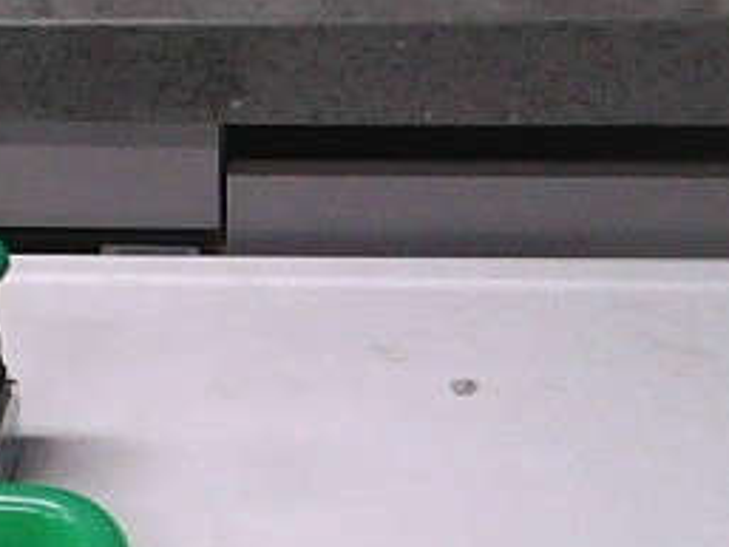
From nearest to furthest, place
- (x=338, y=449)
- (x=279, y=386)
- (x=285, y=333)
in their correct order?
(x=338, y=449) < (x=279, y=386) < (x=285, y=333)

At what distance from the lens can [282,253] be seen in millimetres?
561

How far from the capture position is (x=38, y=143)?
21.03 inches

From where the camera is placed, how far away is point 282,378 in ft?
1.55

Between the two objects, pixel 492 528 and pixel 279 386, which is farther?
pixel 279 386

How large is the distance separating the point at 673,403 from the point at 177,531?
17.0 cm

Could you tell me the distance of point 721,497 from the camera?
429 mm

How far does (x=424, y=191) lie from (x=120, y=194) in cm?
11.8

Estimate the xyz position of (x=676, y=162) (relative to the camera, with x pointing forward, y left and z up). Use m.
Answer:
(0.561, -0.117, 0.042)

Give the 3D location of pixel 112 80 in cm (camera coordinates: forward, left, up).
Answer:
(50.5, 9.2, 7.1)

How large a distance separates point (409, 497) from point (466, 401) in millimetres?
57

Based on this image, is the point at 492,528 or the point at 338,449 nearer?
the point at 492,528

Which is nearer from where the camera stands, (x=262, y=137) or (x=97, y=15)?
(x=97, y=15)

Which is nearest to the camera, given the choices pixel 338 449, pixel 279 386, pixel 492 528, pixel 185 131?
pixel 492 528

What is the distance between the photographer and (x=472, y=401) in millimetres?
467

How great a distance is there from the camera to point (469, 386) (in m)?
0.47

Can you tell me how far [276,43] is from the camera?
0.50m

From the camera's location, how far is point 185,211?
0.55 metres

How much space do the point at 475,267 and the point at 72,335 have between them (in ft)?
0.52

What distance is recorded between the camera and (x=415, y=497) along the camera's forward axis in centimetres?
41.9

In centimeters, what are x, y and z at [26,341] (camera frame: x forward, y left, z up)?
(48.8, 12.0, -2.4)

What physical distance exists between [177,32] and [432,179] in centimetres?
11.6

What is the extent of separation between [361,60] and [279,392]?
124mm
